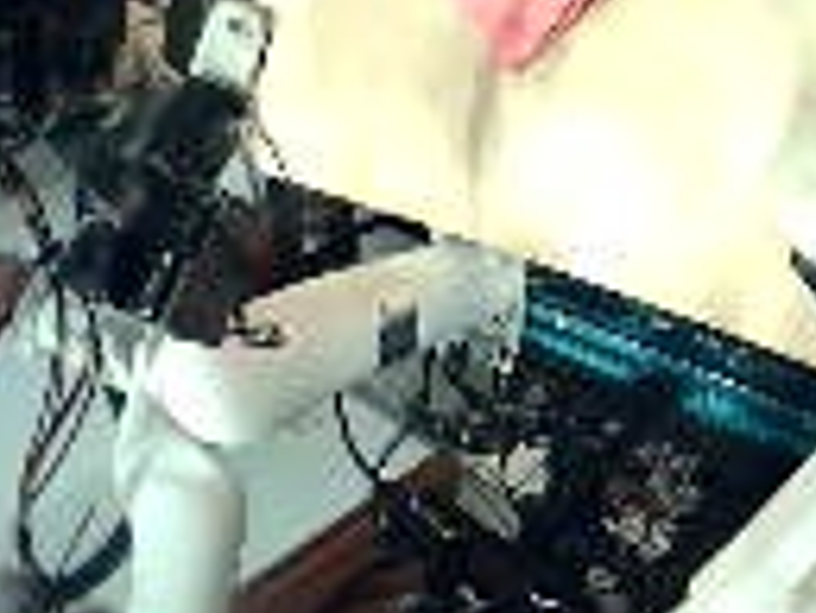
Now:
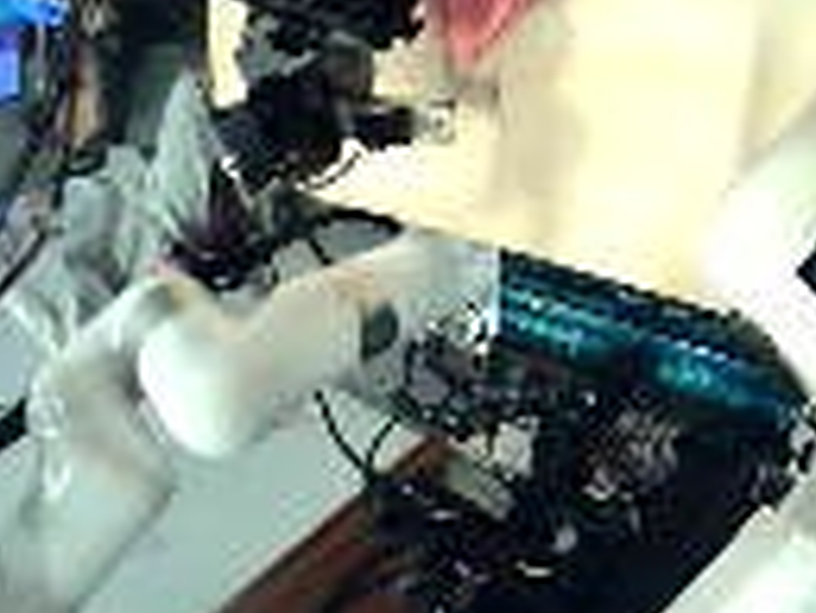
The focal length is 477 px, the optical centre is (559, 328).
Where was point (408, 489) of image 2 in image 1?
[414, 503]
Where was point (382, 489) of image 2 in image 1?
[388, 501]
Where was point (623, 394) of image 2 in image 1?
[642, 422]
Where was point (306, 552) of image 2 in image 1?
[305, 558]
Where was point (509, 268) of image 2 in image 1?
[536, 284]
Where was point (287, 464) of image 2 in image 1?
[293, 467]
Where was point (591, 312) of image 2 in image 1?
[617, 335]
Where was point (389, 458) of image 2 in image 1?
[398, 468]
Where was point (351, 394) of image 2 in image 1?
[368, 402]
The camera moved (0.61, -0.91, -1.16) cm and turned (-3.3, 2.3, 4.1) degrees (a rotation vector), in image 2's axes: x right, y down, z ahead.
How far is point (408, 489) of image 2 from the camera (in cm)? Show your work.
In image 1: (414, 503)
Lens distortion: too large to triangulate
Estimated depth ≈ 29.5 cm
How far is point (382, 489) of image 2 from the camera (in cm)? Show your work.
In image 1: (388, 501)
Lens distortion: too large to triangulate
Estimated depth ≈ 30.5 cm
